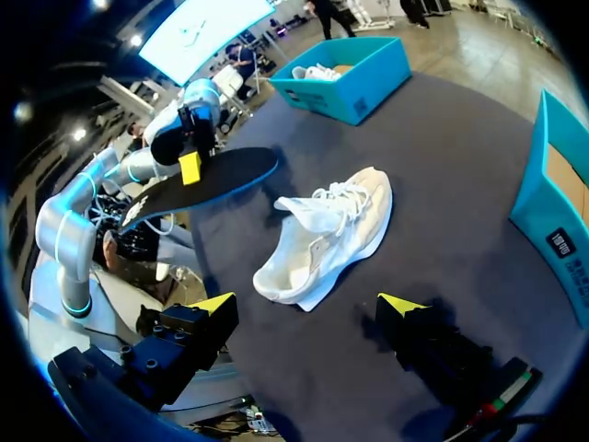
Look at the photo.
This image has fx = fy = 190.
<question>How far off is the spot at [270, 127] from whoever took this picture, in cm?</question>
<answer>I'd say 65.7 centimetres.</answer>
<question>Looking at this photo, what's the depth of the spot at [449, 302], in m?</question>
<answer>It's about 0.223 metres away.</answer>
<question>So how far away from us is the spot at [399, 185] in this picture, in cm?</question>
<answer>Roughly 33.2 centimetres.</answer>
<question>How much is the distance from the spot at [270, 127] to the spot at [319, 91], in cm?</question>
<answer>Approximately 31.4 centimetres.</answer>
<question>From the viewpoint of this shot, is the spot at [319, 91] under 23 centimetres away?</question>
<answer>no</answer>
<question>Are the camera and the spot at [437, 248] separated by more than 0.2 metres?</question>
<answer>yes</answer>
